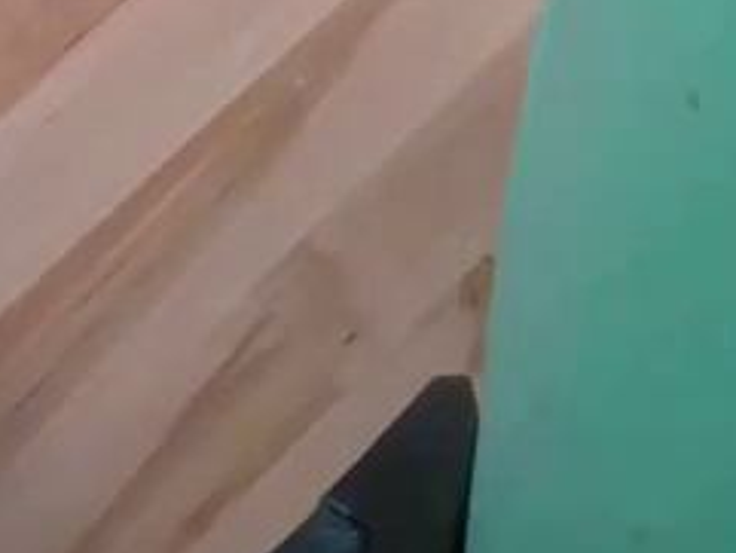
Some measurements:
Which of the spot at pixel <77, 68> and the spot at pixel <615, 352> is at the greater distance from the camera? spot at pixel <77, 68>
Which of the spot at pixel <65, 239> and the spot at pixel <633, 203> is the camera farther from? spot at pixel <65, 239>
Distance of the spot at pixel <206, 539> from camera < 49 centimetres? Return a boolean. True
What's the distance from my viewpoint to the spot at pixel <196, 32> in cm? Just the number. 31.0
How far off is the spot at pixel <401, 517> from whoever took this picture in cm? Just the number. 7.2
